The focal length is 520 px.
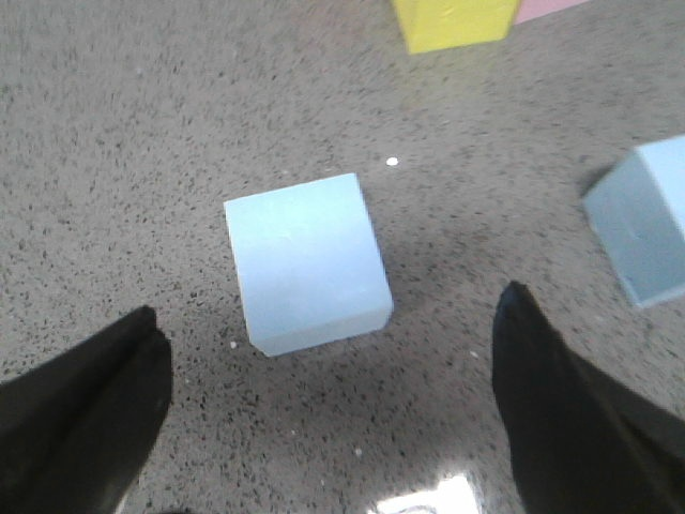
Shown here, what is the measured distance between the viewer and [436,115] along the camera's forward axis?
1.003ft

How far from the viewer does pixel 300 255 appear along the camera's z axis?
0.698 feet

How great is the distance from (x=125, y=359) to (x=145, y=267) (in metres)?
0.197

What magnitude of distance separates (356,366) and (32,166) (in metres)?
0.208

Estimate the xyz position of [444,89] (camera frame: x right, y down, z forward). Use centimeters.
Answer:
(6.0, -8.5, 31.2)

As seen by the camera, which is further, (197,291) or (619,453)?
(197,291)

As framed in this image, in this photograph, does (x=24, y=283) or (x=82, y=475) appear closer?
(x=82, y=475)

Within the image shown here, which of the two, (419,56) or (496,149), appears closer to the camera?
(496,149)

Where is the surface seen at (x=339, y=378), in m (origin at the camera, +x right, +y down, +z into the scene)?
(-0.002, 0.070, 0.254)

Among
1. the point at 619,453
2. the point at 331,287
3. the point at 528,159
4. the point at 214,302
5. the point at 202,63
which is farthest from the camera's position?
the point at 202,63

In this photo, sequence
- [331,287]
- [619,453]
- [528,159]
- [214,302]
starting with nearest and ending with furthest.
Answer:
[619,453] → [331,287] → [214,302] → [528,159]

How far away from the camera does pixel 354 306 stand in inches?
8.10

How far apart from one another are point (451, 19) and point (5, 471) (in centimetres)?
29.8

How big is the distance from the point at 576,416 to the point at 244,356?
0.199m

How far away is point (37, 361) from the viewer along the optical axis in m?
0.255

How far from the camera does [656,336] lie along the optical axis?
261 mm

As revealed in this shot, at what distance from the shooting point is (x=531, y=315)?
0.323 ft

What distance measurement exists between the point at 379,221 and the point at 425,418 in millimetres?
101

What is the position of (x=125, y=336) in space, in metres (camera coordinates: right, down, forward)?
(-0.037, 0.017, 0.089)

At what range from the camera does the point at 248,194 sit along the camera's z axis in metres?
0.287

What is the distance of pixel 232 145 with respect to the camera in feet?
0.976

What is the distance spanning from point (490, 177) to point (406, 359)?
11.1 cm

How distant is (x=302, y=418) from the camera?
247 mm
